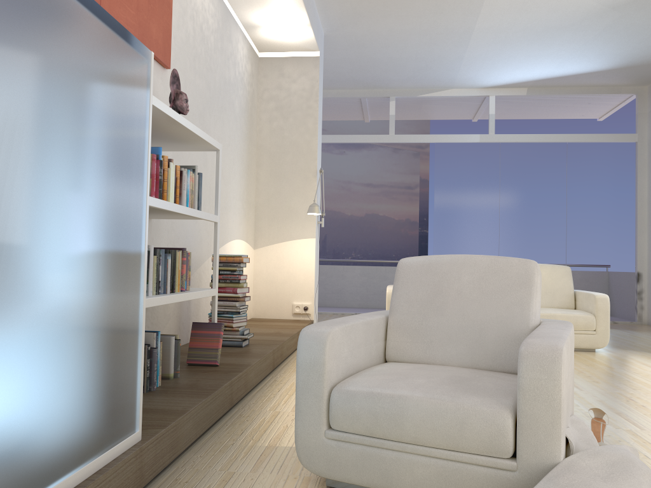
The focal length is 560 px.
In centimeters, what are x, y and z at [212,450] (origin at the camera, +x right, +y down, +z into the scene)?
(-48, 88, 239)

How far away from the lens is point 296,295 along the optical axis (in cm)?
639

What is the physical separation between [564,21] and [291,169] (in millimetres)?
3493

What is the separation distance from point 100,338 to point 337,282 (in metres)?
8.40

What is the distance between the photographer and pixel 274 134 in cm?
649

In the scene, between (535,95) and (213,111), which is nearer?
(213,111)

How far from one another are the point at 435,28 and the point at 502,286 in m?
5.04

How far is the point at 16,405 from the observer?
52.2 inches

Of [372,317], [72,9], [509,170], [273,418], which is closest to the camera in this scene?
[72,9]

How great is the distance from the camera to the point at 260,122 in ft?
21.4

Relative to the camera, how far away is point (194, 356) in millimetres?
3458

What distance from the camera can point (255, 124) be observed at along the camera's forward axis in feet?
21.2

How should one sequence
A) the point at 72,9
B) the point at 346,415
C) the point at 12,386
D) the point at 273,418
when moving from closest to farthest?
the point at 12,386, the point at 72,9, the point at 346,415, the point at 273,418

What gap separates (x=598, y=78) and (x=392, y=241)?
307 inches

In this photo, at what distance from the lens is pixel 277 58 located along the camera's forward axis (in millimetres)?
6519

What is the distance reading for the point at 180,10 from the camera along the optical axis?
4.12 m

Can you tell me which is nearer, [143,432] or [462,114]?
[143,432]

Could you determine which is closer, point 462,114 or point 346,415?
point 346,415

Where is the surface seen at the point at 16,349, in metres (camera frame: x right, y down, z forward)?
(-0.73, 0.25, 1.33)

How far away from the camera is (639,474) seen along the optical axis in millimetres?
1661

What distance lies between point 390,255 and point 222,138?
34.5ft

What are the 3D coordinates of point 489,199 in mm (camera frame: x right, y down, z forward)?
(2546, -694, 8735)

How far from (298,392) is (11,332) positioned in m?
1.05
